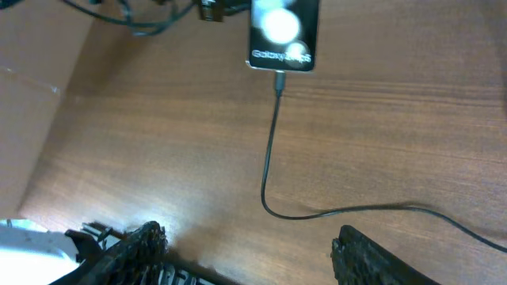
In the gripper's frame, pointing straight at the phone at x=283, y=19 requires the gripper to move up.
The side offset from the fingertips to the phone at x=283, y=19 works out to 3 cm right.
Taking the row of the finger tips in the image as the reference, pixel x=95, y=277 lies below it.
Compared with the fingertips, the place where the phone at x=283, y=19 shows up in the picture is higher.
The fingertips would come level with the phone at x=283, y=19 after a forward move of 22 cm.
